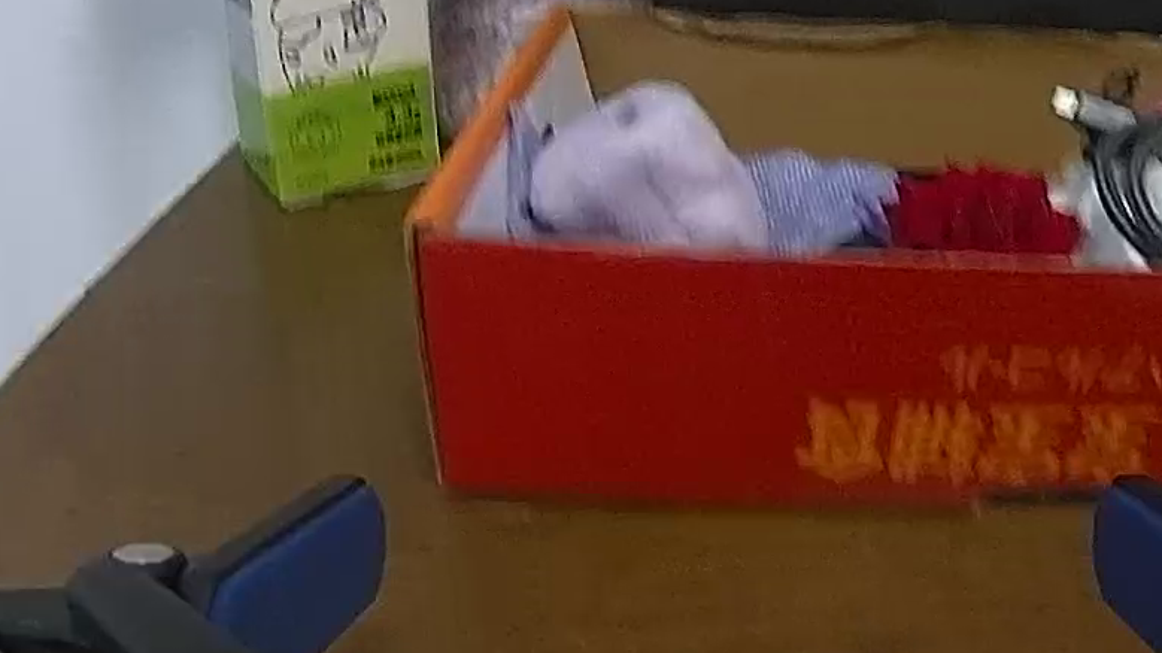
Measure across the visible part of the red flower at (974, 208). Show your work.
Real span ≈ 5.1 cm
Edges: (886, 205), (1068, 213)
Span in the image = √((1068 − 886)² + (213 − 205)²) = 182 px
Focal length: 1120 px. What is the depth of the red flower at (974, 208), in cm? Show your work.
Depth = focal length × real span / span in the image = 1120 × 5.1 / 182 = 31.4 cm
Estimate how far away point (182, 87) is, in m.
0.571
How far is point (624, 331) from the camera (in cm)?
23.6
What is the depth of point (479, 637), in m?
0.217
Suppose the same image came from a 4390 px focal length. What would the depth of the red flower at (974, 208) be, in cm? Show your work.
Depth = focal length × real span / span in the image = 4390 × 5.1 / 182 = 123.0 cm
